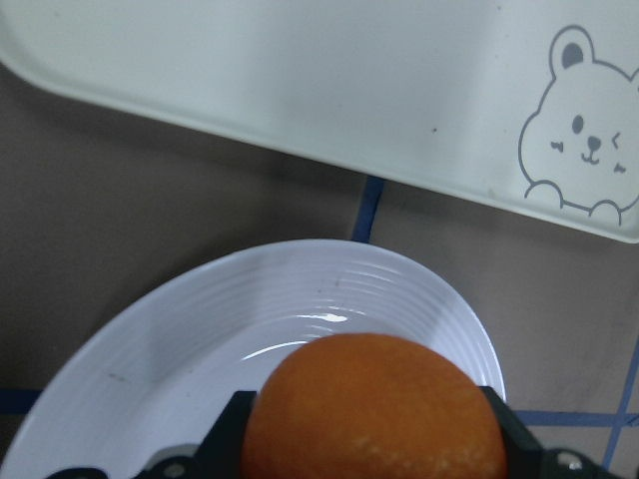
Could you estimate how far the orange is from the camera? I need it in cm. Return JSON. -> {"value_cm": 13.2}
